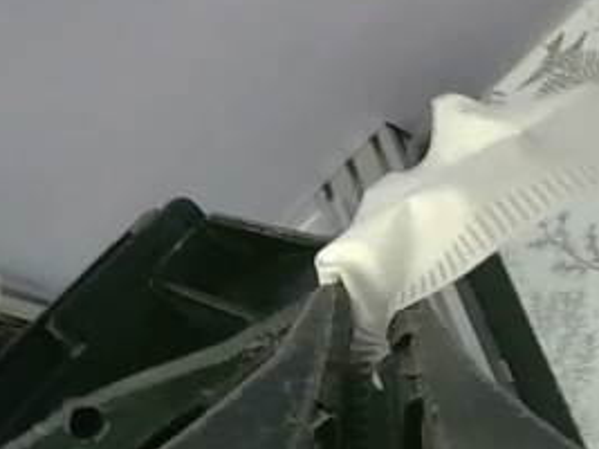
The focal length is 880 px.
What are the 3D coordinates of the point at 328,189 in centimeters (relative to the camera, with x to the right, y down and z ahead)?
(2.5, -2.9, 72.9)

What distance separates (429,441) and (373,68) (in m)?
0.591

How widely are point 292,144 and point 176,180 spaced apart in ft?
0.313

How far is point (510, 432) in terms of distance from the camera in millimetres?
85

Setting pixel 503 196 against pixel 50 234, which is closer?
pixel 503 196

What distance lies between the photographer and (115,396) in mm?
202

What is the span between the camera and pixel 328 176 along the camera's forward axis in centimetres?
73.0

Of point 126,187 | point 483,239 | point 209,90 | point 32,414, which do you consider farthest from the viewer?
point 126,187

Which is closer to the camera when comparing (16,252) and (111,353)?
(111,353)

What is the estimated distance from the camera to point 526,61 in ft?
1.963

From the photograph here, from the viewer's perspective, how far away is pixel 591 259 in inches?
19.81

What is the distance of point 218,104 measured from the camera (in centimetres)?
65.6

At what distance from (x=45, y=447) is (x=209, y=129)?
0.482m

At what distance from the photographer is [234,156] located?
69.6 centimetres

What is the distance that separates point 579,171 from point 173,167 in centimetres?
56.1

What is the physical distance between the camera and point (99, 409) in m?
0.202

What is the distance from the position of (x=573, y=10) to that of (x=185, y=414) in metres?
0.485

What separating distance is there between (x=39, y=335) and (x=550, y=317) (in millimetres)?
353

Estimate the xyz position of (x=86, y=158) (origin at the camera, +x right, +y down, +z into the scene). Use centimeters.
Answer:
(-15.6, -4.9, 66.7)

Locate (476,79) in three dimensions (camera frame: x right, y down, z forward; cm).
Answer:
(14.1, -11.4, 68.3)

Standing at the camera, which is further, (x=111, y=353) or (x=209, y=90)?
(x=209, y=90)

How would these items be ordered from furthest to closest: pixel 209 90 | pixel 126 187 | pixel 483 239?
pixel 126 187
pixel 209 90
pixel 483 239

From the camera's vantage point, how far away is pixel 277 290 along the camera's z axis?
216 millimetres
